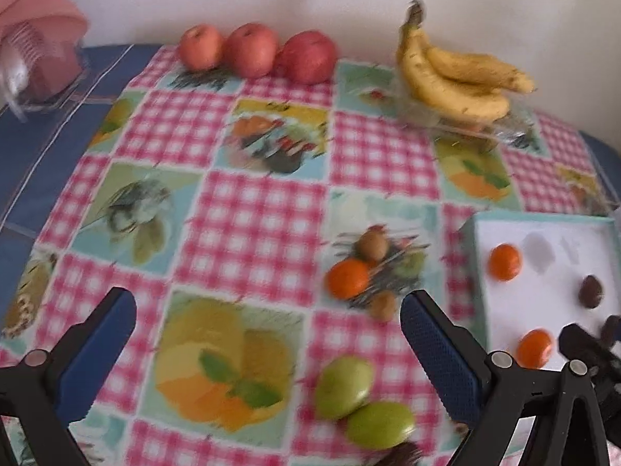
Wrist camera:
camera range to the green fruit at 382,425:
0.166 metres.
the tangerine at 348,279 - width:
0.036 metres.
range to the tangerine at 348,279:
0.232 metres.
